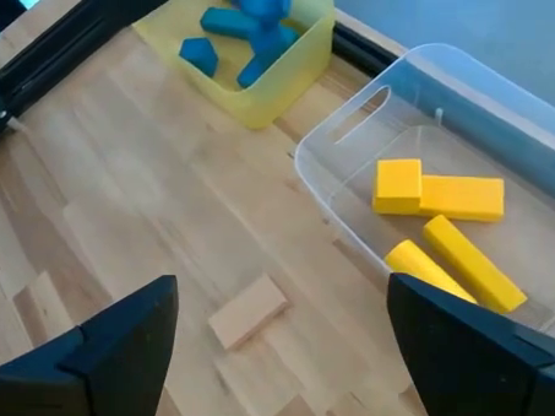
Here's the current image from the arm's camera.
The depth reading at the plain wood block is 31.4 cm.
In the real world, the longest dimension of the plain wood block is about 6.3 cm.
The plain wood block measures 3.2 cm across.
